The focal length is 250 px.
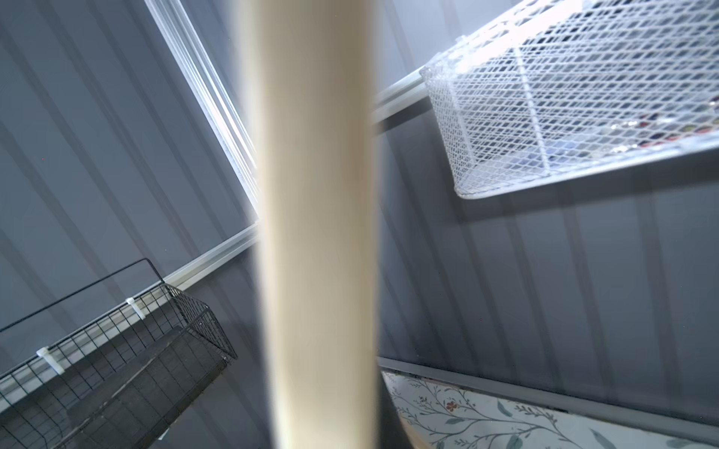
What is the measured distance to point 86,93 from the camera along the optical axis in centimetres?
36.4

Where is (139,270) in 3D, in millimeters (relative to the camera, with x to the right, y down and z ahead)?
(-316, 72, 381)

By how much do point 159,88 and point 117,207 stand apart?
20.3 centimetres

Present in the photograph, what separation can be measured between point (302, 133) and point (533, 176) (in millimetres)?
187

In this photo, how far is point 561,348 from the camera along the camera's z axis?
1.119 ft

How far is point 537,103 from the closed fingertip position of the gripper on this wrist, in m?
0.192

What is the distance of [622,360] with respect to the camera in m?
0.304

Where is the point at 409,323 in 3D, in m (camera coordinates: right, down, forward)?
(0.120, 0.188, 0.490)

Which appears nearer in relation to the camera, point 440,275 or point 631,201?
point 631,201

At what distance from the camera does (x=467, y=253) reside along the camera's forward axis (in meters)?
0.362

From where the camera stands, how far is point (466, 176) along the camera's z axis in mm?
212

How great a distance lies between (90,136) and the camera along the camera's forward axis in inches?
14.27

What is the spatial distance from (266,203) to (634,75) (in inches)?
8.12

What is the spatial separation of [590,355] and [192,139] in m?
0.682

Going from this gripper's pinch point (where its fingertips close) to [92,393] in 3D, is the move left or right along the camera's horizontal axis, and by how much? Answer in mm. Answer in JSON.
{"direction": "left", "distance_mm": 315}

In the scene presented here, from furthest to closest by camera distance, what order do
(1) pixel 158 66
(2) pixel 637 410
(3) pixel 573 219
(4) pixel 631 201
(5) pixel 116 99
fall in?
1. (1) pixel 158 66
2. (5) pixel 116 99
3. (2) pixel 637 410
4. (3) pixel 573 219
5. (4) pixel 631 201

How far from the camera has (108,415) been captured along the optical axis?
0.270 m

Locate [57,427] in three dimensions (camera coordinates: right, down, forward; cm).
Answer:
(-34.3, 22.8, 29.6)

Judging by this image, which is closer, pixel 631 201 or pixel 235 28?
pixel 631 201

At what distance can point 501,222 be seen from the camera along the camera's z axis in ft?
1.042

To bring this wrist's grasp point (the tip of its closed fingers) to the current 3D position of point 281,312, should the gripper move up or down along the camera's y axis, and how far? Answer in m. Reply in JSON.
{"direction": "up", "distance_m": 0.032}

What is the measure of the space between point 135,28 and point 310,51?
1.894 ft

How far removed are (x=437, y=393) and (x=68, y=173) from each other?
652 mm

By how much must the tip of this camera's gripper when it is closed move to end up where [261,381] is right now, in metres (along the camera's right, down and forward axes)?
(-0.171, 0.246, 0.400)

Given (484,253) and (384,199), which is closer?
(484,253)

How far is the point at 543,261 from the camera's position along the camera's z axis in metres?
0.310

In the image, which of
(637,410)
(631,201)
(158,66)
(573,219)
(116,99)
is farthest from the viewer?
(158,66)
